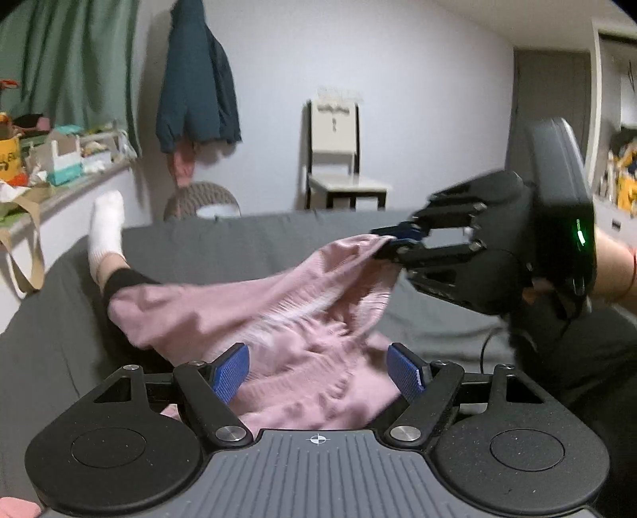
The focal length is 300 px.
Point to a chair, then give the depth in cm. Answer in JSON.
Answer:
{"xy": [338, 159], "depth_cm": 193.9}

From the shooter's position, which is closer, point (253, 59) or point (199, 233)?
point (199, 233)

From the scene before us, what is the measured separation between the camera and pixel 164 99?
1036mm

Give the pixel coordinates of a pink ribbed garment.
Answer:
(254,314)

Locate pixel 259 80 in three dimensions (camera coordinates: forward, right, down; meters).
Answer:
(1.534, -0.374, -1.204)

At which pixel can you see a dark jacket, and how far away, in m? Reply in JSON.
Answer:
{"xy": [197, 80], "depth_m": 1.107}

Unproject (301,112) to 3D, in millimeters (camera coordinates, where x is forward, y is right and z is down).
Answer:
(1730, -122, -1052)

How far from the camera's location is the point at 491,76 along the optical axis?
76.21 inches

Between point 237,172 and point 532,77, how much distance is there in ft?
8.95

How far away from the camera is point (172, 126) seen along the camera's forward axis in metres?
1.07

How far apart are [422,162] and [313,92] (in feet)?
3.34

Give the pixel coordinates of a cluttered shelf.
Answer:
[52, 167]

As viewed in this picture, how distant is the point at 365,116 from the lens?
1860 mm

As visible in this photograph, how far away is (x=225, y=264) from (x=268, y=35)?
1656mm

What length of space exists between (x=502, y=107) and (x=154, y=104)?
2.85m

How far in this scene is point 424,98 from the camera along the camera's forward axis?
75.02 inches

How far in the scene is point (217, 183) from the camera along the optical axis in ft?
5.82

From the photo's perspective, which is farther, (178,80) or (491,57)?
(491,57)

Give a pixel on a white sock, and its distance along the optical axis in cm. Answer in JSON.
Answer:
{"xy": [105, 231], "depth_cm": 49.8}

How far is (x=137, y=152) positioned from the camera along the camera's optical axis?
1134 mm

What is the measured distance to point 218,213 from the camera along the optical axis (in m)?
1.53

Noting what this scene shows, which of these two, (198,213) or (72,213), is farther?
(198,213)

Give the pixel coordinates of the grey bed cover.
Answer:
[59, 331]
